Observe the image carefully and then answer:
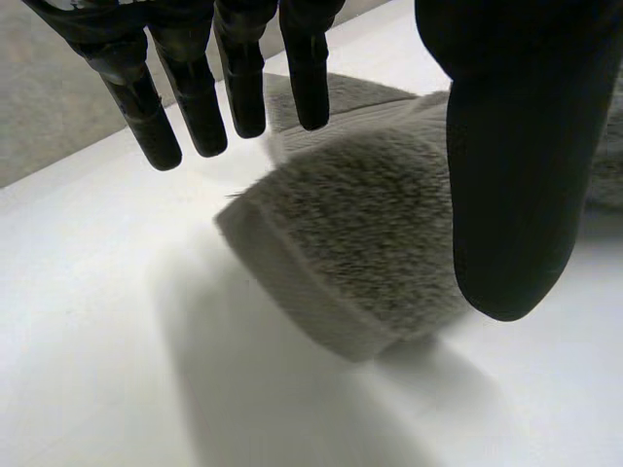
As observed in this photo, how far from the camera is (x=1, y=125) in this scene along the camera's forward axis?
0.533 meters

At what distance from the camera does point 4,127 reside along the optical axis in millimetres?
535

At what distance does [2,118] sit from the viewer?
53.0 cm

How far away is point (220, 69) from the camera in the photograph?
0.643 metres

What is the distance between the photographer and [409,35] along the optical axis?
567mm

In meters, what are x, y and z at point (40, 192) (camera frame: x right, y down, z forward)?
(-0.329, -0.054, 0.457)

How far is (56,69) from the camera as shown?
53.8 centimetres

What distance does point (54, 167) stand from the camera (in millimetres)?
543

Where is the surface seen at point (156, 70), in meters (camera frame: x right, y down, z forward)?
(-0.246, -0.262, 0.597)

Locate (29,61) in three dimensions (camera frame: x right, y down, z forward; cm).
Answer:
(-38.8, -24.1, 52.0)

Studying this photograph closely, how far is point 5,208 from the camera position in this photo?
17.28 inches

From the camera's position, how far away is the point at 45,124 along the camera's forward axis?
55.6 cm

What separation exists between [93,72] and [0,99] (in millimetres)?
125

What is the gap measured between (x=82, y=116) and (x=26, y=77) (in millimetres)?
78
